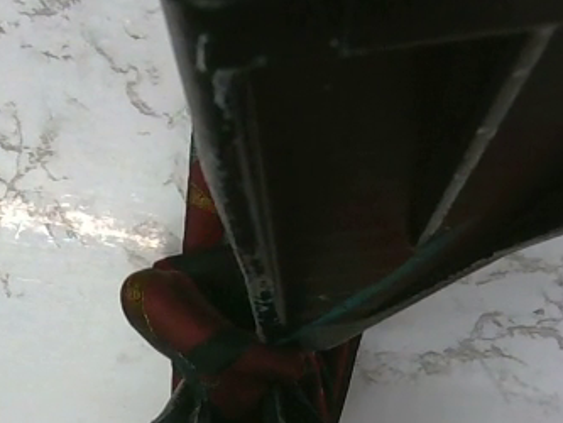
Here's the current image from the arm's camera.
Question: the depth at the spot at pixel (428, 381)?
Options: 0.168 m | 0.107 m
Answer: 0.168 m

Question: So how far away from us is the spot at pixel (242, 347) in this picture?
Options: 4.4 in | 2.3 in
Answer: 4.4 in

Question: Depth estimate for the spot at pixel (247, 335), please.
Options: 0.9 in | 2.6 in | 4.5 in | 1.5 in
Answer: 4.5 in

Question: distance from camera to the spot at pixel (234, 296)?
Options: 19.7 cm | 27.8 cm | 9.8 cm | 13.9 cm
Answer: 13.9 cm

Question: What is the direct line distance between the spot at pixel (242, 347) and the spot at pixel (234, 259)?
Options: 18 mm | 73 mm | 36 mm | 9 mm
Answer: 36 mm

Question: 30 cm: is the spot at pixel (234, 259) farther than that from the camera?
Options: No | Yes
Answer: No

